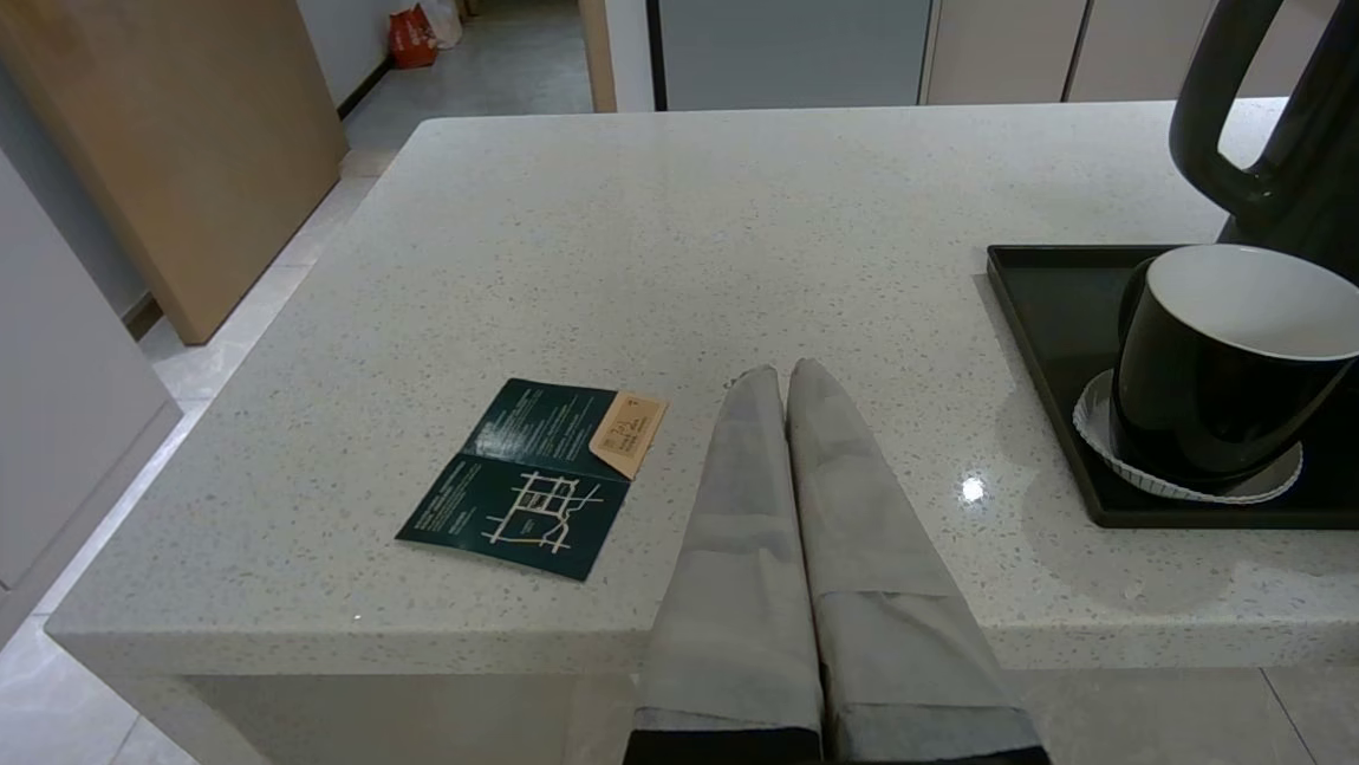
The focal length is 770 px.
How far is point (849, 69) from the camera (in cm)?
170.9
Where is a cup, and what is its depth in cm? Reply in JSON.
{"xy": [1234, 394], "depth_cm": 31.5}
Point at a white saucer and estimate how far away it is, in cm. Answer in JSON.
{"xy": [1275, 477], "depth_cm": 35.8}
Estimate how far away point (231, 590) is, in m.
0.347
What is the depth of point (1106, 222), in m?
0.572
